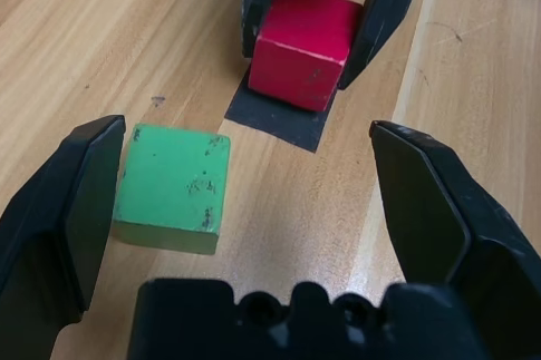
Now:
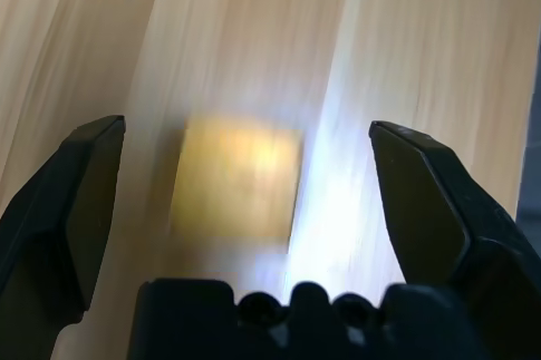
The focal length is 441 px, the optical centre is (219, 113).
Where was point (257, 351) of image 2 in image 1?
on the gripper
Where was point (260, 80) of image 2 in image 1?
hidden
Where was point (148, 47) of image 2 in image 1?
[161, 266]
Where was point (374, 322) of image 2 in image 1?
on the gripper
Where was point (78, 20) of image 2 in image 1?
hidden
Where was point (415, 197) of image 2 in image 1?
on the gripper
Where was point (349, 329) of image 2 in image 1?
on the gripper
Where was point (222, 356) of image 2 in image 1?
on the gripper
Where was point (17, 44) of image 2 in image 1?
hidden
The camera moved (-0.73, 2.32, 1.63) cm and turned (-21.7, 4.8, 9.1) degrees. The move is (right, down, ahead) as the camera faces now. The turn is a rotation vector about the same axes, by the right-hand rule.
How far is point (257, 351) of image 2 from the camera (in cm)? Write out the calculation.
Same point in image 1: it moves with the camera, so can't triangulate
Depth ~ 5.5 cm
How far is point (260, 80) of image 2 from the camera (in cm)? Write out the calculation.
Same point in image 1: hidden, so can't triangulate
Depth ~ 17.8 cm
